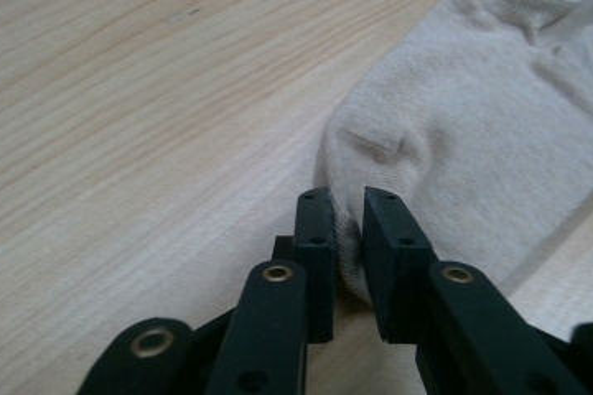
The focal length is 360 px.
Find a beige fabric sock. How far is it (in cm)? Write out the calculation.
Location: (499, 114)
Edge pixels: (398, 46), (565, 216)
Size in pixels = √((565 - 398)² + (216 - 46)²) = 238 px
Actual size ≈ 8.8 cm
Distance = focal length · actual size / size in pixels = 360 · 8.8 / 238 = 13.3 cm
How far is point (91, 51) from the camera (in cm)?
15.6
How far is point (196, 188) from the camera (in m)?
0.128
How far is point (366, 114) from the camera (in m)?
0.122
